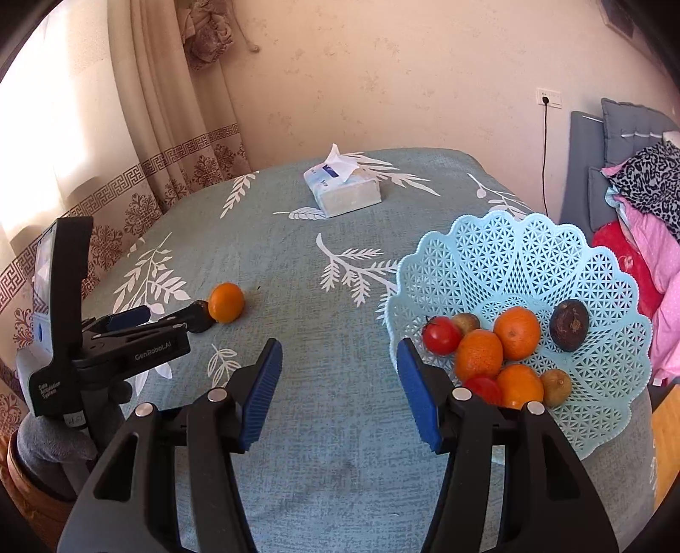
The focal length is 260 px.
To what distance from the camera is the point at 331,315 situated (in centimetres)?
24.0

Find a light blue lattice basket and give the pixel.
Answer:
(595, 272)

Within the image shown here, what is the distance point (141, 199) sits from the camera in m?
0.54

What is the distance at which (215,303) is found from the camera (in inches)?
9.59

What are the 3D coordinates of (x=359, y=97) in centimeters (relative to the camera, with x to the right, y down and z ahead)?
(9.5, -77.1, 91.6)

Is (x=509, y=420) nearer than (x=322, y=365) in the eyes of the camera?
Yes

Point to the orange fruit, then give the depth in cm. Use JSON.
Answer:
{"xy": [227, 302], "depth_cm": 24.7}

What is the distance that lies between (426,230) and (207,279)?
29.4 cm

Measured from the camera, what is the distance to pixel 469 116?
89.6cm

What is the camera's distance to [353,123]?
992mm

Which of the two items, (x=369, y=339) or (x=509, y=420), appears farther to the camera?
(x=369, y=339)

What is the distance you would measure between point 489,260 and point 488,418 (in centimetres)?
19.2

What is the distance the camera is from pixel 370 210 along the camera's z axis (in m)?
0.36

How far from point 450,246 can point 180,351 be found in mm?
227

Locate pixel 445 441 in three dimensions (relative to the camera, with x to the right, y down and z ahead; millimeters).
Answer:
(32, 47, 61)

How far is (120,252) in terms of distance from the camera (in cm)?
52.9

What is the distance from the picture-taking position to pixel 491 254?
0.706 feet

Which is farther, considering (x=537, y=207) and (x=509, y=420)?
(x=537, y=207)

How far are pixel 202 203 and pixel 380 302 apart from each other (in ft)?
1.66
